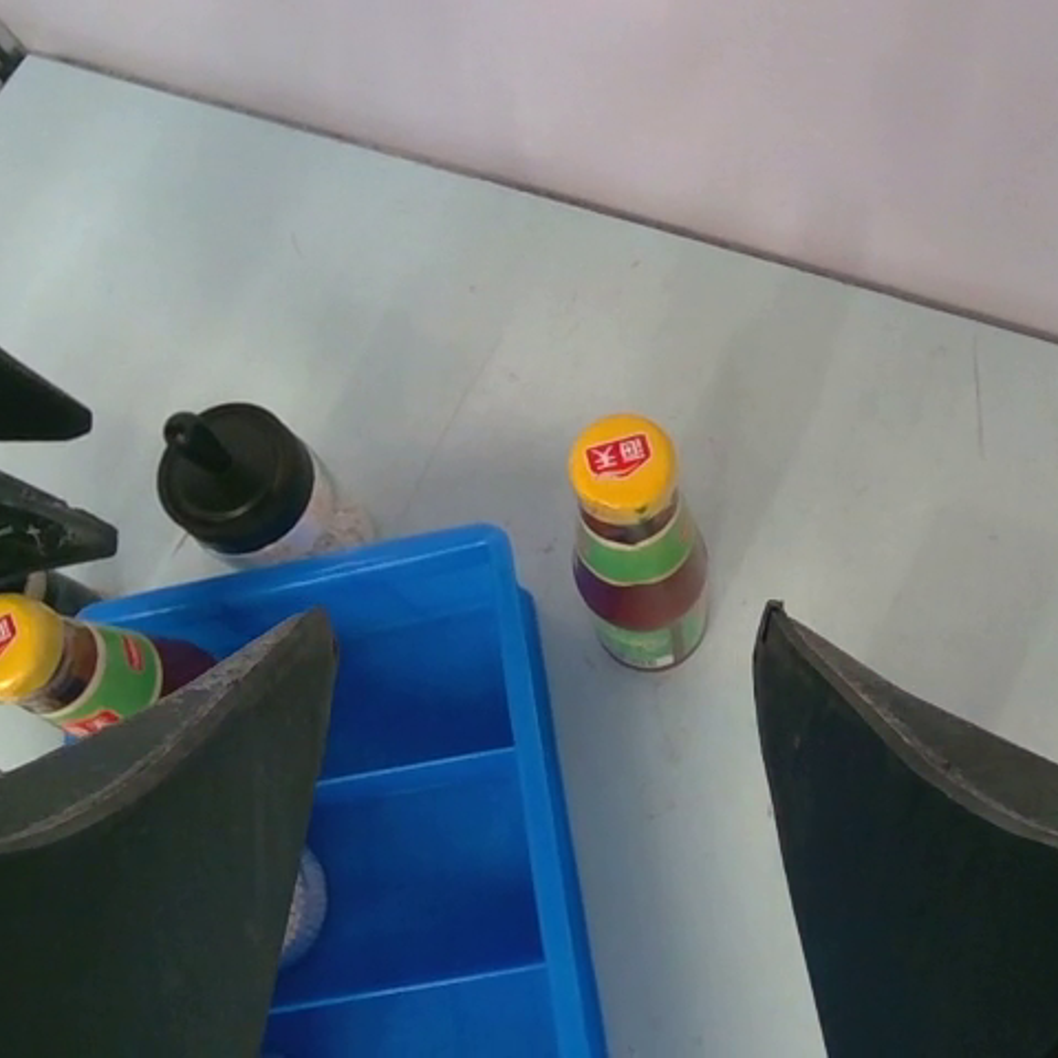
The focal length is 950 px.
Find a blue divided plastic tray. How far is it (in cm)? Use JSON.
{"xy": [422, 946], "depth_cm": 42.0}
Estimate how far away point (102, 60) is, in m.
0.654
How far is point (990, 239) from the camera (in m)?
0.452
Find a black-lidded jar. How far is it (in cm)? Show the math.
Position in the image: (252, 497)
Edges: (203, 546), (306, 443)
Apparent size = sqrt((306 - 203)^2 + (546 - 443)^2) = 146 px
Actual size ≈ 6.1 cm
Distance from the camera = focal length * actual size / apparent size = 950 * 6.1 / 146 = 39.7 cm
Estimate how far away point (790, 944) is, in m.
0.405
